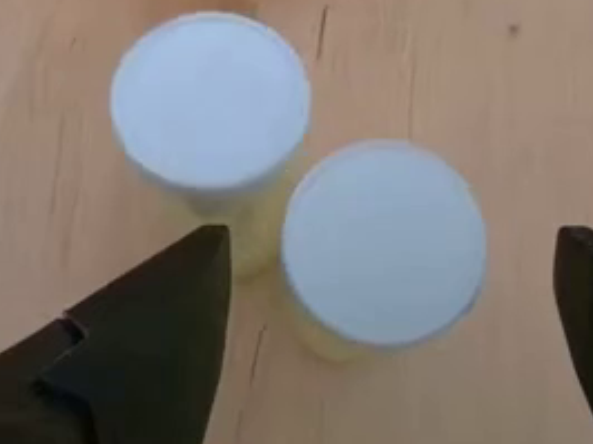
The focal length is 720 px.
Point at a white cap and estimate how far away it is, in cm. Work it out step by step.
Pixel: (386, 235)
Edges: (383, 141), (383, 346)
Size in the image = 346 − 141 = 205 px
Physical size ≈ 2.6 cm
Distance from the camera = focal length × physical size ÷ size in the image = 720 × 2.6 ÷ 205 = 9.1 cm
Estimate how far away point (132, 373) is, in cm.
6.6
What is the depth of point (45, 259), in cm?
14.6
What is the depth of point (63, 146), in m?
0.15
